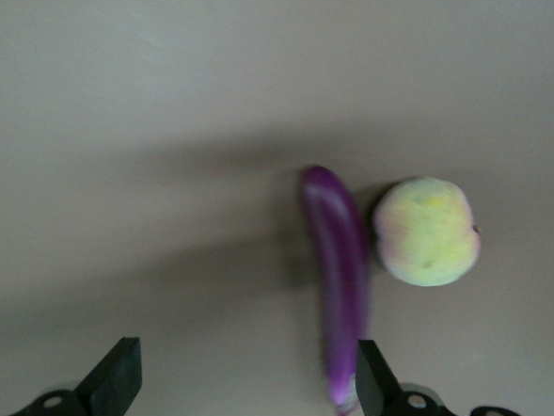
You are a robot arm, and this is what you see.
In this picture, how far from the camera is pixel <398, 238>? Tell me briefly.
About 10.3 in.
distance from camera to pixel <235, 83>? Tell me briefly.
Approximately 10.2 in.
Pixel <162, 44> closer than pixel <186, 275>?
Yes.
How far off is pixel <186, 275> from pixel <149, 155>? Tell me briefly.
About 3.9 in.
